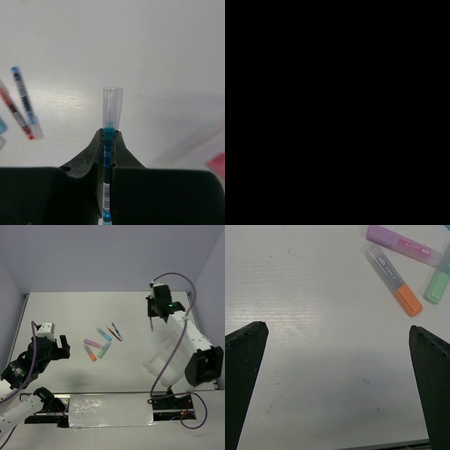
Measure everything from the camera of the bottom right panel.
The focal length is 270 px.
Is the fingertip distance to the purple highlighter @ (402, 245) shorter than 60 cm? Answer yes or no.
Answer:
Yes
